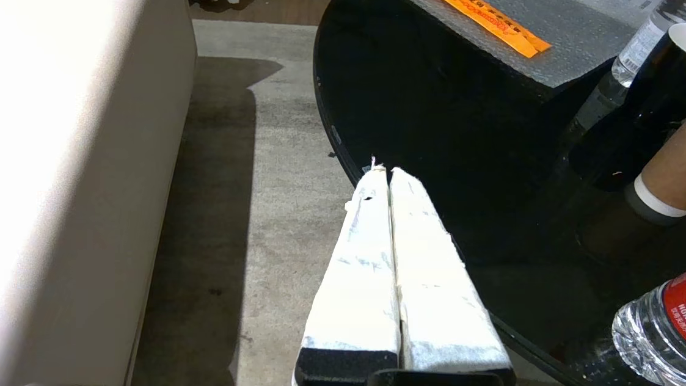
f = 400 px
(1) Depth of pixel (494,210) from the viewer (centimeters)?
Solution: 37.6 cm
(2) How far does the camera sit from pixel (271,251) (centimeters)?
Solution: 79.8 cm
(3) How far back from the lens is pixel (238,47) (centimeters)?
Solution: 120.8 cm
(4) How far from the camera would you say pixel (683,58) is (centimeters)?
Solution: 40.5 cm
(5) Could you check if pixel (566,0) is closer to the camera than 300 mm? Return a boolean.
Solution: false
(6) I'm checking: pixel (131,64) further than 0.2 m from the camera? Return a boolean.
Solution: true
